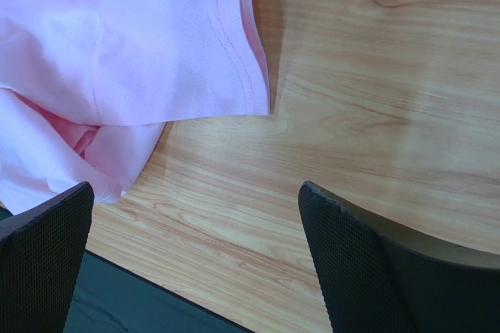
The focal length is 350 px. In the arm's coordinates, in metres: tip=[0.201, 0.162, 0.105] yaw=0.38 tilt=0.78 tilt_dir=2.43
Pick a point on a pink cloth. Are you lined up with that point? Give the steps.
Pink cloth: pixel (95, 46)
Going straight down, the gripper lands at: (260, 141)
Gap right in the image ≈ -0.111 m
Gap up in the image ≈ 0.066 m
Image right, in the arm's axes = (cos(yaw), sin(yaw)) = (cos(0.38), sin(0.38)) = (0.929, 0.371)
Image up, in the arm's axes = (-sin(yaw), cos(yaw)) = (-0.371, 0.929)
Move = gap right × image right + gap up × image up = -0.111 × (0.929, 0.371) + 0.066 × (-0.371, 0.929) = (-0.128, 0.020) m
Goal = tip + move = (0.201, 0.162) + (-0.128, 0.020) = (0.073, 0.182) m
Length of the move = √((-0.128)² + 0.020²) = 0.130 m
Lined up (within 0.02 m)? 0.130 ≥ 0.02, so no
